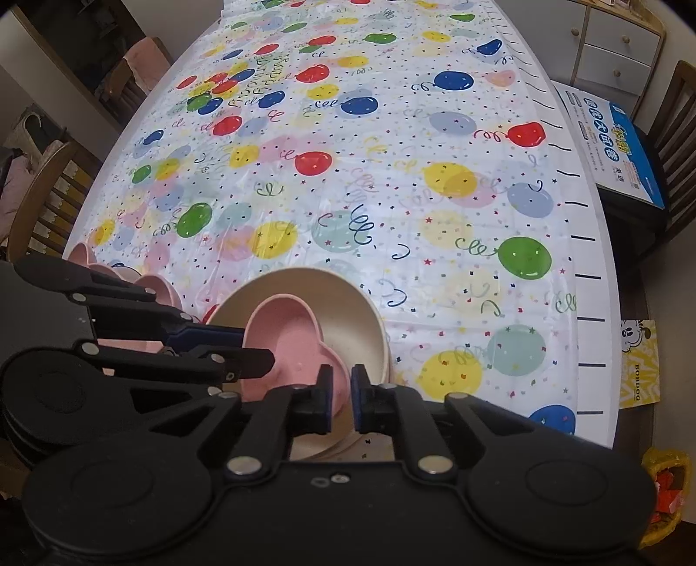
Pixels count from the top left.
(1) Compare the surface at (342, 143) with the surface at (569, 254): which one is closer to the camera?
Solution: the surface at (569, 254)
(2) How far is it from the surface at (338, 292) over to the surface at (130, 184)? Round it. Write numbers in words.
Solution: forty-four centimetres
(3) Relative to the camera, is the surface at (346, 141) farther off than the surface at (228, 416)?
Solution: yes
(4) Quick one: depth of the surface at (338, 292)? Round it. Write numbers in words.
Solution: seventeen centimetres
(5) The surface at (494, 244) is how far from the camera? Round it. Write numbers in words.
Solution: twenty-five centimetres
(6) Can you tell how far the surface at (130, 184) is from the camera? Round it. Write numbers in words.
Solution: forty-one centimetres
